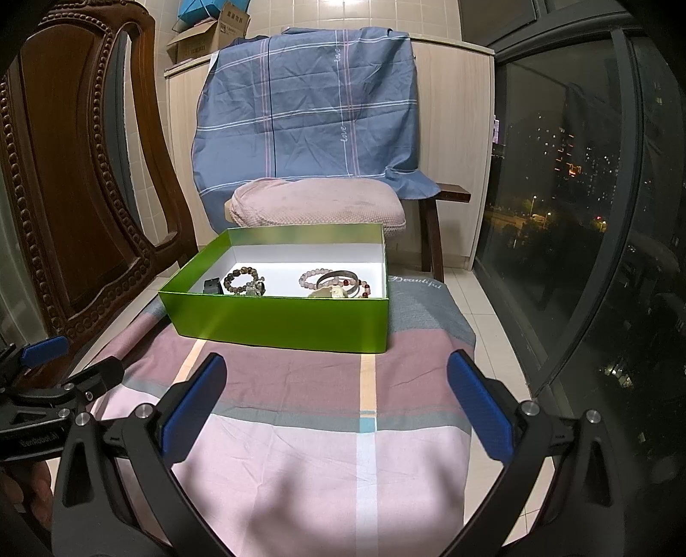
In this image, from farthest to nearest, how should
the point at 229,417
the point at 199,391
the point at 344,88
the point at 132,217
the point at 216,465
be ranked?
the point at 344,88 → the point at 132,217 → the point at 229,417 → the point at 216,465 → the point at 199,391

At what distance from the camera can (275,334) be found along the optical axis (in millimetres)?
273

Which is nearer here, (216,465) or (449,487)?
(449,487)

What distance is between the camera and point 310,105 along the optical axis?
2.892ft

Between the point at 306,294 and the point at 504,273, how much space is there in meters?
0.94

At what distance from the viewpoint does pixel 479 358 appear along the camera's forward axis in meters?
0.78

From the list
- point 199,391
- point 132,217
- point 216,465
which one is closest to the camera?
point 199,391

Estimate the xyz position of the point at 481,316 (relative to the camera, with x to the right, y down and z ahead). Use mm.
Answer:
(580, 153, 956)

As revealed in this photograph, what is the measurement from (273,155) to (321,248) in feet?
2.37

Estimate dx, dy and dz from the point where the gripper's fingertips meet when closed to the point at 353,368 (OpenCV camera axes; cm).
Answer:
(1.3, 5.4, 12.7)

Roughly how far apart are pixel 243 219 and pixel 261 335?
310 millimetres

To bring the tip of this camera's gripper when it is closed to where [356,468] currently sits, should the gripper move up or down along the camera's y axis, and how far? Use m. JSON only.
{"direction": "down", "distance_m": 0.111}

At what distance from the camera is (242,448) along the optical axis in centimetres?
18.0

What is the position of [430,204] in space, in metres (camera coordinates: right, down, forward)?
(0.325, -0.264, 0.872)

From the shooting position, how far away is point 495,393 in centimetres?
7.4

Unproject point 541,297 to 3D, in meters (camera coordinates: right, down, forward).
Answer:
(0.677, 0.063, 0.689)

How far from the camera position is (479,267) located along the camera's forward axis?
1163 mm

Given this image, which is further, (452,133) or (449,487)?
(452,133)

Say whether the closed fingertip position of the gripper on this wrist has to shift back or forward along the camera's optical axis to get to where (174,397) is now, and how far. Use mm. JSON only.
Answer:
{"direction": "back", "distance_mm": 57}

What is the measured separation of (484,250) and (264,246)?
3.573ft

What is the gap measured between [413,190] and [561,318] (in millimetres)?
642

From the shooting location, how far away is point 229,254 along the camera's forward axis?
0.44 meters

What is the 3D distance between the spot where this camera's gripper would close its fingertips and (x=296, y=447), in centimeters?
12.3

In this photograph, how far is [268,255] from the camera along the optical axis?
0.45 metres

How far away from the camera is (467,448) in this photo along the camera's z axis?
17.3 centimetres

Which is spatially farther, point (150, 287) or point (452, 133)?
point (452, 133)

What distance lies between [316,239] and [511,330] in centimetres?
83.7
